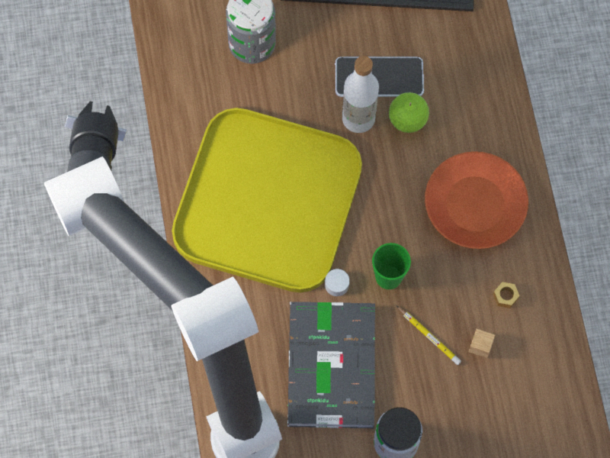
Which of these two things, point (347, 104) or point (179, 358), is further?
point (179, 358)

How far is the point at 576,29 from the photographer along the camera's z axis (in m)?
4.161

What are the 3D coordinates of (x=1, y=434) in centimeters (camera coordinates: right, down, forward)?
(-67.9, 46.0, 382.1)

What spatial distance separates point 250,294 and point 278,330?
8.3cm

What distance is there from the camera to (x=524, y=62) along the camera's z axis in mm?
4130

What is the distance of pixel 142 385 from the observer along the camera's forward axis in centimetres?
386.0

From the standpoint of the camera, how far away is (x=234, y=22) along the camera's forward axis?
3.000 m

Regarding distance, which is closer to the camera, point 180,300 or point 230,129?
point 180,300

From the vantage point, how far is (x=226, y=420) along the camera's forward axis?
8.870 ft

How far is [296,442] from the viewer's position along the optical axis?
2901mm

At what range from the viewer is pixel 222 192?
119.91 inches

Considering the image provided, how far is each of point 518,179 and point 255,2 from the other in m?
0.563

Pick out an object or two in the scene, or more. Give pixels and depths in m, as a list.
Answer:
- cup (390, 265): 3.001 m
- book (332, 365): 2.919 m

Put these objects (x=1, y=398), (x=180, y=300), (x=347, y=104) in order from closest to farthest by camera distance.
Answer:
(x=180, y=300) < (x=347, y=104) < (x=1, y=398)

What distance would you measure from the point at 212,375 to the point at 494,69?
91.4 cm

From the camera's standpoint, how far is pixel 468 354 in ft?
9.691

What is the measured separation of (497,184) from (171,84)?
618 millimetres

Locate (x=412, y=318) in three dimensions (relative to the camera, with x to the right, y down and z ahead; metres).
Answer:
(0.186, 0.155, 2.964)
